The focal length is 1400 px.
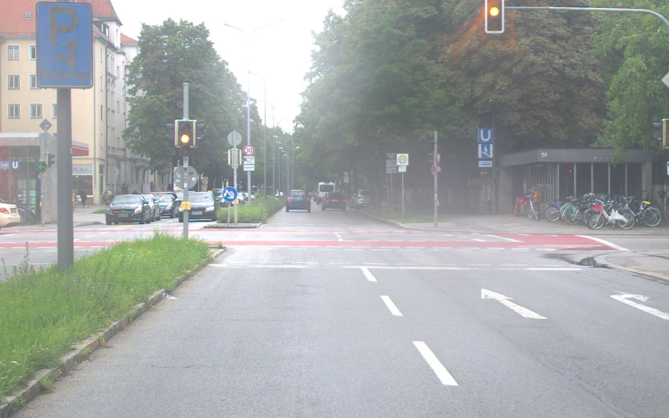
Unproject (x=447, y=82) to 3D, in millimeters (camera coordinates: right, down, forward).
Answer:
(5939, -6593, 73468)

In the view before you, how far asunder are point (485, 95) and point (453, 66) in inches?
110

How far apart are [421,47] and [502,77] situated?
700 cm

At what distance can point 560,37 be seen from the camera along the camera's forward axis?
7089 centimetres

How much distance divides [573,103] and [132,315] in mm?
59099

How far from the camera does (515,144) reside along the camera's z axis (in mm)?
73793

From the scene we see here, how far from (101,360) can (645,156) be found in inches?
1968

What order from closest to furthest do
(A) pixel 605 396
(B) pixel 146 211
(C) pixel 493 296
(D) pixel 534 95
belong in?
(A) pixel 605 396 → (C) pixel 493 296 → (B) pixel 146 211 → (D) pixel 534 95

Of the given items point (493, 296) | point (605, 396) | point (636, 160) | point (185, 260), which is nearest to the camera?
point (605, 396)

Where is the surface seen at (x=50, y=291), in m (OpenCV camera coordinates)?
(-2.85, 0.82, 13.94)

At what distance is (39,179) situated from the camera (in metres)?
61.5

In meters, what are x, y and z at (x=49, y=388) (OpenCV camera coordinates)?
(-2.02, 1.27, 9.89)

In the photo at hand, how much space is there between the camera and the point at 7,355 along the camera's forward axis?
32.1 ft

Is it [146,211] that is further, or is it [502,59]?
[502,59]

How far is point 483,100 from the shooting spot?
7275 cm

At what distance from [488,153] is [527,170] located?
289 inches

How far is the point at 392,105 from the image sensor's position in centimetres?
7111

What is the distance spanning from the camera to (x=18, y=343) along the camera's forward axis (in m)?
10.3

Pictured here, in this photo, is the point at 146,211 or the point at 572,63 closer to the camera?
the point at 146,211

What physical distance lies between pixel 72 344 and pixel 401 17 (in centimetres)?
6184

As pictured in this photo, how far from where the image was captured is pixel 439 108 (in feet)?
232

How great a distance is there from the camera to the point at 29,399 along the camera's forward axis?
9325mm

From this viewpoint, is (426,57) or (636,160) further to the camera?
(426,57)
